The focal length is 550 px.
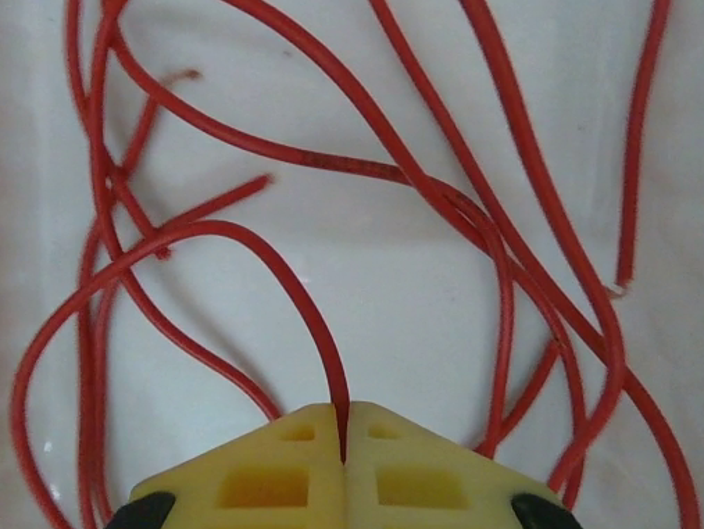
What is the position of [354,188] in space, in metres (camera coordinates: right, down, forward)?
(0.001, -0.017, 0.124)

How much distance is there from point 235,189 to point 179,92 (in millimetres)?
25

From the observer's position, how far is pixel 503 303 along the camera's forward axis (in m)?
0.12

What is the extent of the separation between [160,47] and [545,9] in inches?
3.29

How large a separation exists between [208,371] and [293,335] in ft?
0.08

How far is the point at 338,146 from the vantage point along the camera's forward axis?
12.2 cm

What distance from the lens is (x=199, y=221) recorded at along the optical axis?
12.5cm

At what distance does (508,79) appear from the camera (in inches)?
4.54

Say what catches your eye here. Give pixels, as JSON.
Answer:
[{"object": "red cable", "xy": [215, 225]}]

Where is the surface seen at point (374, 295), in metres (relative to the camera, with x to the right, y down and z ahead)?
(0.005, 0.007, 0.130)

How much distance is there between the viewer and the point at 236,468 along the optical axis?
72 millimetres

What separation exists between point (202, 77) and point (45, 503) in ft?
0.37

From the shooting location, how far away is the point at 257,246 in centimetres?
12.5

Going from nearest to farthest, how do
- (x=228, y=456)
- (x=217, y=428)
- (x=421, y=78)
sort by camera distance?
(x=228, y=456)
(x=421, y=78)
(x=217, y=428)

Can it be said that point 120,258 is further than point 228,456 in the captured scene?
Yes

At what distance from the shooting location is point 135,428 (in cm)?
13.9

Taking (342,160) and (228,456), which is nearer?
(228,456)

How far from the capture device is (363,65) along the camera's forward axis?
0.12 meters
